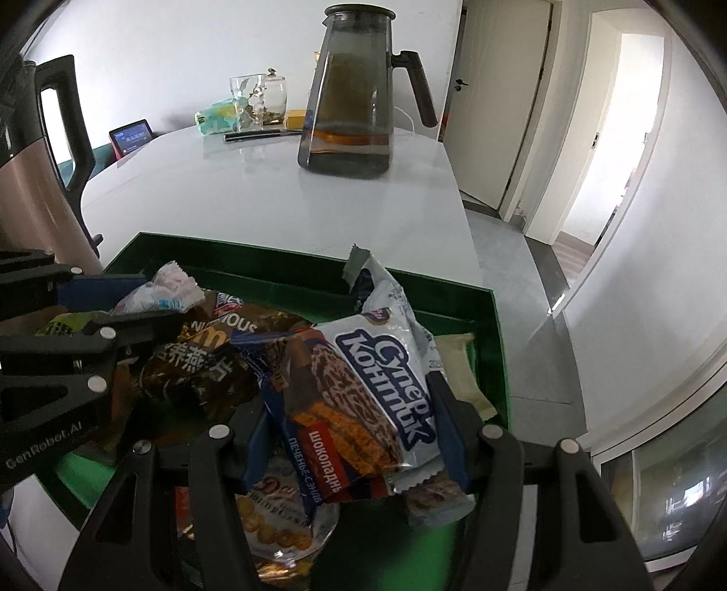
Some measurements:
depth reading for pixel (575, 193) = 1.5 m
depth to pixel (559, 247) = 1.8 m
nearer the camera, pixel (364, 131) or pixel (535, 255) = pixel (364, 131)
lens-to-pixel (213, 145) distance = 0.4 m
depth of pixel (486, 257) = 1.6 m
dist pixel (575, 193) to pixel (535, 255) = 0.6 m
